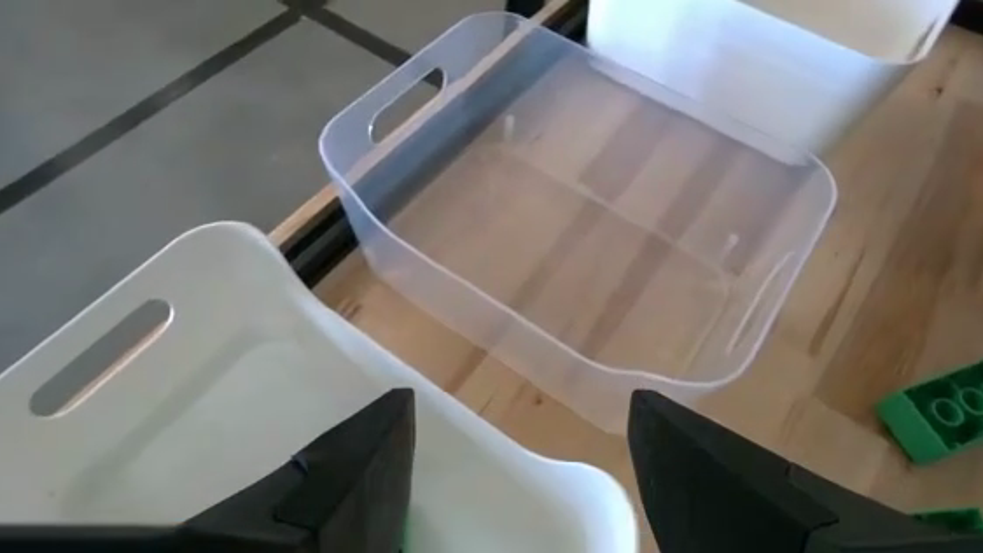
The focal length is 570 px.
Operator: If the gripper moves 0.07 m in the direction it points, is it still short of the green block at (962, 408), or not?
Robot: yes
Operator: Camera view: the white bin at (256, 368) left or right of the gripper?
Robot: Relative to the end effector, the white bin at (256, 368) falls on the left.
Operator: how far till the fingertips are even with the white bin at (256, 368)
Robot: Projected onto the approach axis, the distance from the fingertips to the white bin at (256, 368) comes to 0.151 m.
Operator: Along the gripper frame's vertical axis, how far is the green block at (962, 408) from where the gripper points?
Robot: The gripper's vertical error to the green block at (962, 408), expressed in its own frame, is 0.068 m down.
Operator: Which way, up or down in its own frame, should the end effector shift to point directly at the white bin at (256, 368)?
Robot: For pointing at the white bin at (256, 368), the required vertical shift in the tool frame is down.
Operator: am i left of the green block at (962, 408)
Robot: yes
